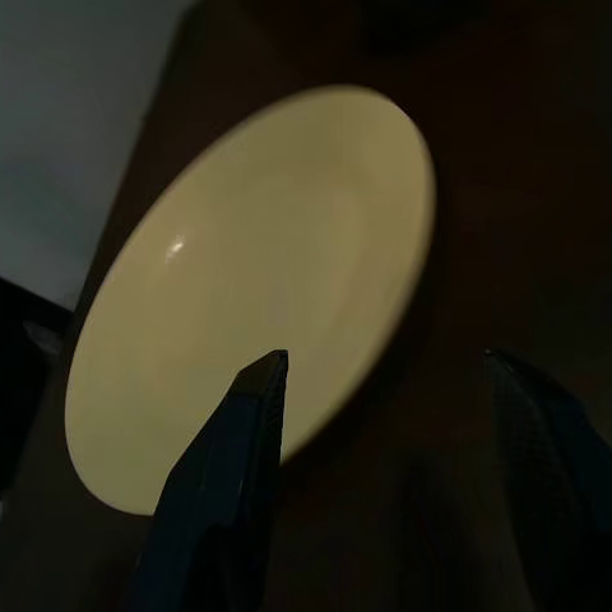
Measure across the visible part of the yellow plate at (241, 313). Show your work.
Real size ≈ 19.6 cm
Endpoints: (102, 500), (396, 107)
Size in the image = sqrt((396 - 102)^2 + (500 - 107)^2) = 491 px
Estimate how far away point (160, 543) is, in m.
0.062
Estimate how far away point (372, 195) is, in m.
0.208
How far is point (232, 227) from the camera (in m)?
0.275
